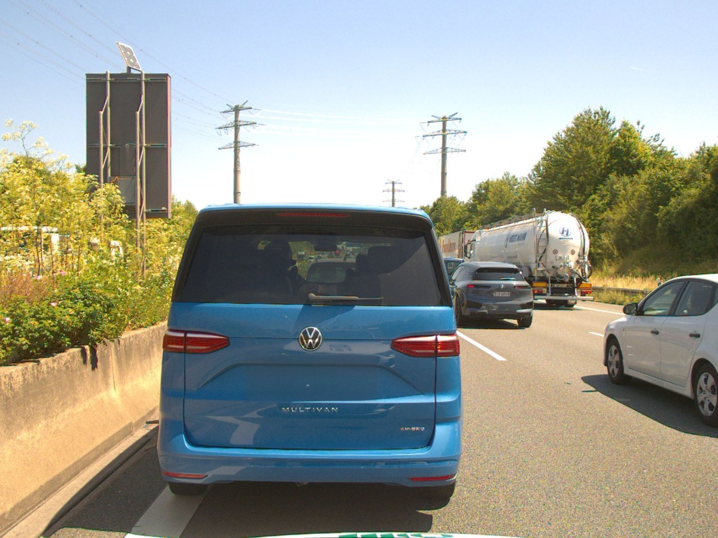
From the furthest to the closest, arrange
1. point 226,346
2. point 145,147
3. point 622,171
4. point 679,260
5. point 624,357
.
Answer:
point 622,171 → point 679,260 → point 145,147 → point 624,357 → point 226,346

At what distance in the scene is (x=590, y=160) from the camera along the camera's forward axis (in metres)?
66.6

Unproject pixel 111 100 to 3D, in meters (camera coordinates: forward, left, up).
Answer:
(10.90, 3.74, 2.42)

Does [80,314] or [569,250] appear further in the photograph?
[569,250]

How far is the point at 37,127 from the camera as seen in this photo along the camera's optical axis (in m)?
6.01

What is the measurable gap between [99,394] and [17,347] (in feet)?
4.05

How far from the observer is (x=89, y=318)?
19.9ft

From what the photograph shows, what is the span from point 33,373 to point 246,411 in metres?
1.86

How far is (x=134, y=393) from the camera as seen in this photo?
23.5 feet

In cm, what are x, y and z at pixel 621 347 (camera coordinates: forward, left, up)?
(971, -351, -100)

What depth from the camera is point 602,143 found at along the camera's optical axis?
65.5 metres

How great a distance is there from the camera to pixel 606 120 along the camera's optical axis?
66360mm

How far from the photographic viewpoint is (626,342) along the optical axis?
963cm

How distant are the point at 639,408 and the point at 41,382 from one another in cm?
617

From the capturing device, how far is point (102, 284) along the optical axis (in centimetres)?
634

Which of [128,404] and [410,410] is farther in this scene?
[128,404]

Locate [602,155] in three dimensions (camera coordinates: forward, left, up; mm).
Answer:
(63088, -21237, 9459)

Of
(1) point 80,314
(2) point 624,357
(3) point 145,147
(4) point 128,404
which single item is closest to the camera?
(1) point 80,314

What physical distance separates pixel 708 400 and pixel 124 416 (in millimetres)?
5768

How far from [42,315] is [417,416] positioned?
3029 mm

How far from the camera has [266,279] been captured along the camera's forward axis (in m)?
4.22

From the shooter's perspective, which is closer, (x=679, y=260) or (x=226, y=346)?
(x=226, y=346)

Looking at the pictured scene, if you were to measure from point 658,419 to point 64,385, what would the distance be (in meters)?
5.68
